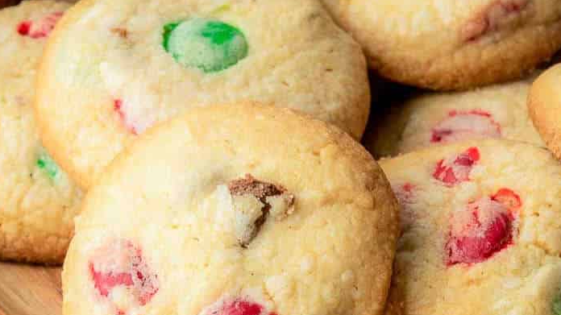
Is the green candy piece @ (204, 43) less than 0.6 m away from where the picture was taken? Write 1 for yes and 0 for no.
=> 1
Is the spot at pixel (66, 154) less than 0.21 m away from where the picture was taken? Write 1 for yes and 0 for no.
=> 0
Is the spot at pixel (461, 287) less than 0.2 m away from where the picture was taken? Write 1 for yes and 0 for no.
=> 0
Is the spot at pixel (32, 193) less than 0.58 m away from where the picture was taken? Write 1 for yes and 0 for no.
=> 1
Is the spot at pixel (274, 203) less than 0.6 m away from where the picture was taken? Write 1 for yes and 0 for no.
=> 1
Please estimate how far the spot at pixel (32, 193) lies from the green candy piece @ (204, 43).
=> 4.0 cm
